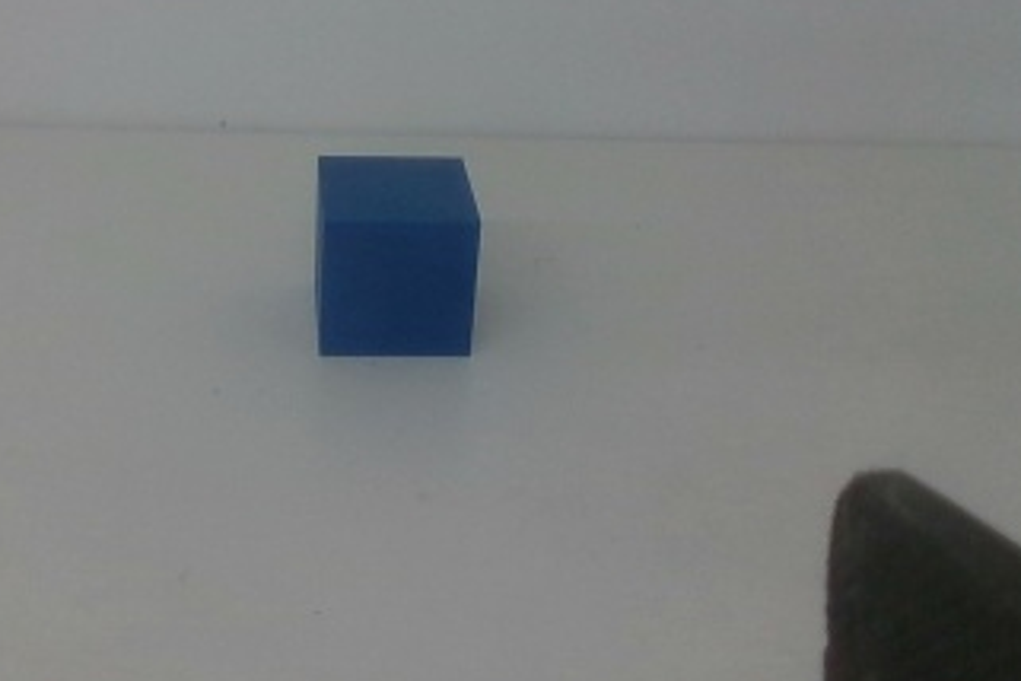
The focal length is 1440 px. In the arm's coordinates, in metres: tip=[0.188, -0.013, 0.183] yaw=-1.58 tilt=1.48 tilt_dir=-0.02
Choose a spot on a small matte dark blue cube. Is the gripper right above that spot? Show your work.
Small matte dark blue cube: pixel (395, 211)
Where the gripper would land: below the picture
Gap right in the picture ≈ 0.016 m
Gap up in the picture ≈ 0.333 m
Picture right, in the arm's axes = (cos(yaw), sin(yaw)) = (cos(-1.58), sin(-1.58)) = (-0.009, -1.000)
Picture up, in the arm's axes = (-sin(yaw), cos(yaw)) = (1.000, -0.009)
Move = gap right · picture right + gap up · picture up = 0.016 · (-0.009, -1.000) + 0.333 · (1.000, -0.009) = (0.333, -0.019) m
Target = tip + move = (0.188, -0.013) + (0.333, -0.019) = (0.521, -0.032) m
Length of the move = √(0.333² + (-0.019)²) = 0.334 m
Lined up (within 0.02 m)? 0.334 ≥ 0.02, so no
